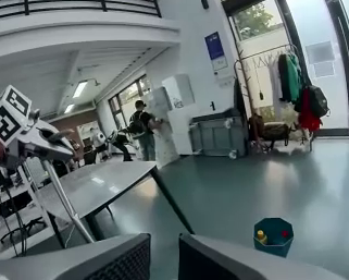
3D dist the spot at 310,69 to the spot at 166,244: 3.01 m.
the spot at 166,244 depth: 1.20 m.
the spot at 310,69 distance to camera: 2.04 m.
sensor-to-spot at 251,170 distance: 2.02 m.
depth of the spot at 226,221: 1.27 m.
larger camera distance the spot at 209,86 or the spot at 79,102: The spot at 79,102.
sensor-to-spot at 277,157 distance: 2.14 m.
